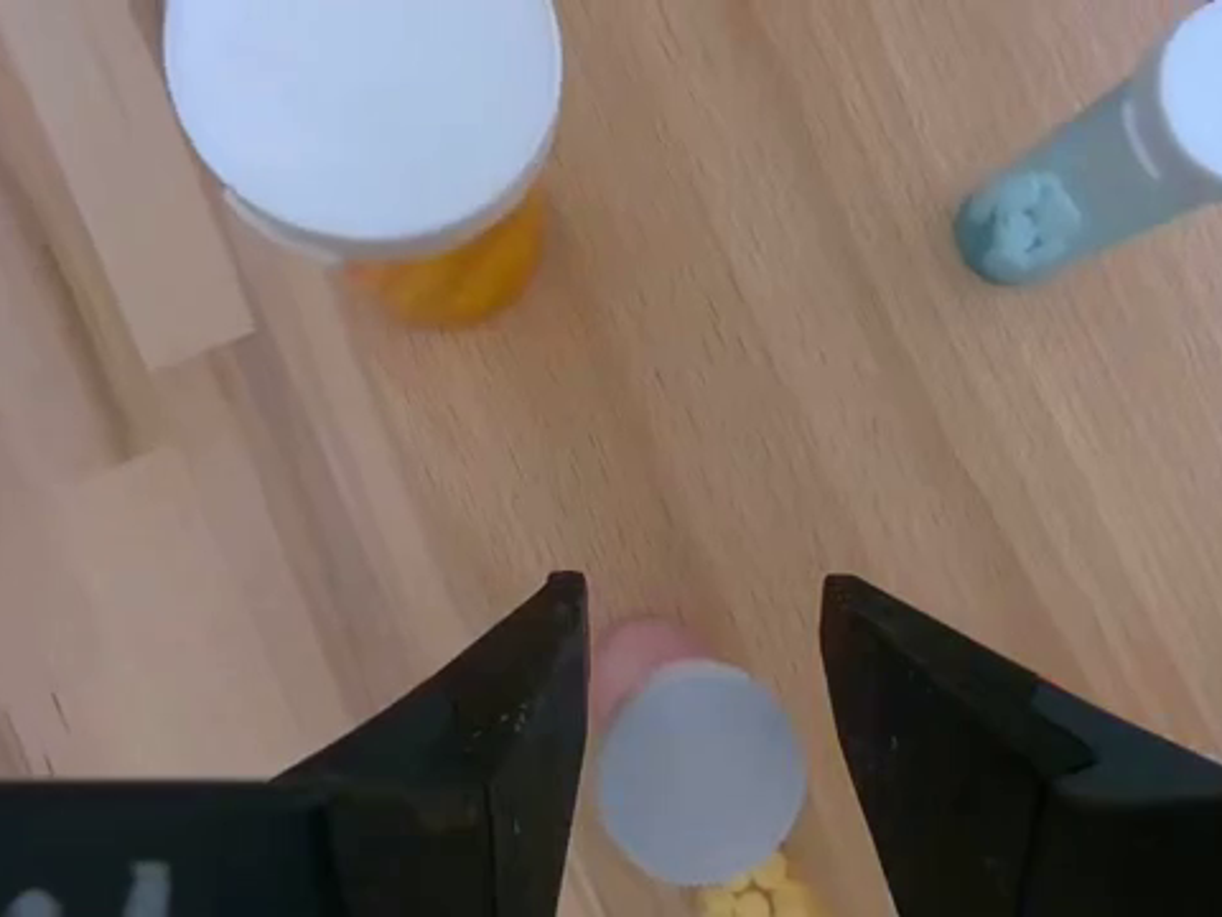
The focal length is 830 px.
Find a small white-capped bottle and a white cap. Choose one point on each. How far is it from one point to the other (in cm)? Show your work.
Small white-capped bottle: at (1213, 126), depth ≈ 10.9 cm
White cap: at (370, 105), depth ≈ 9.2 cm
Offset across the image ≈ 10.6 cm
Depth offset = 10.9 - 9.2 = 1.7 cm
Total distance = √(offset across the image² + depth offset²) = √(10.6² + 1.7²) = 10.7 cm
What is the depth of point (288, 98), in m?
0.092
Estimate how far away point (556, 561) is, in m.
0.159
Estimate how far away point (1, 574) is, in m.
0.287
